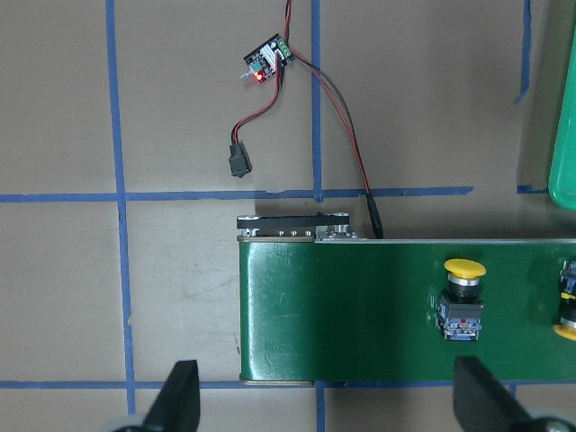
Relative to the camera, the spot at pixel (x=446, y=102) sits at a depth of 494 mm.
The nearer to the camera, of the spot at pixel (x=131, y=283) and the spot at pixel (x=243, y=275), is the spot at pixel (x=243, y=275).
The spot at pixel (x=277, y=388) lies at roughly 530 mm from the camera.
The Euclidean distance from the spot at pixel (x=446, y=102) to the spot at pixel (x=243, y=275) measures 312 mm.
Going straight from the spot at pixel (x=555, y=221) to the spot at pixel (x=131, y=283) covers 527 mm.
